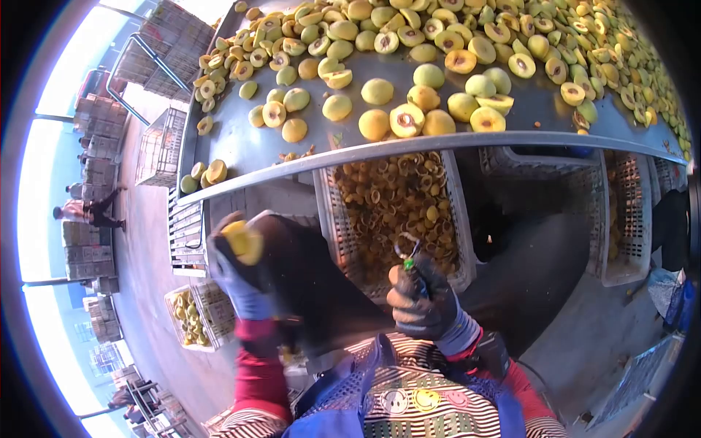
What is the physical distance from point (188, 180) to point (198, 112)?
0.277 metres

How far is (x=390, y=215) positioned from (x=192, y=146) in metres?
0.719

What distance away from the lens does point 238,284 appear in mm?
254

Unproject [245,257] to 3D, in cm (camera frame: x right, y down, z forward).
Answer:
(-15.7, 4.4, 27.4)

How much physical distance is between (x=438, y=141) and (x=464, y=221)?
223 mm

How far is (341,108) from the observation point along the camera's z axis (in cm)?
39.6

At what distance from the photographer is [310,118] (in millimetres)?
445

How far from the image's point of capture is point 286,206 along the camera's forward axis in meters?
0.910

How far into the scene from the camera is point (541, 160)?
1.381ft

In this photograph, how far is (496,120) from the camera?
0.951ft

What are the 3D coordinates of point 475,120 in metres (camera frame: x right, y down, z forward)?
(0.196, -0.178, 0.317)

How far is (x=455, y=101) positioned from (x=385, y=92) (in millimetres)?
133

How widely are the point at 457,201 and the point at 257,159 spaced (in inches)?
18.91

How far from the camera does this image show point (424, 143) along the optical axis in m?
0.317

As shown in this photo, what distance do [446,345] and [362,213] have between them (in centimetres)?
49.2

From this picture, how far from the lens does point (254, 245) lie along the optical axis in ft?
0.933

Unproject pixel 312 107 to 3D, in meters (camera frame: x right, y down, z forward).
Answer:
(-0.108, -0.263, 0.444)

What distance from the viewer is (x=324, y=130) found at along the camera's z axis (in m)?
0.432
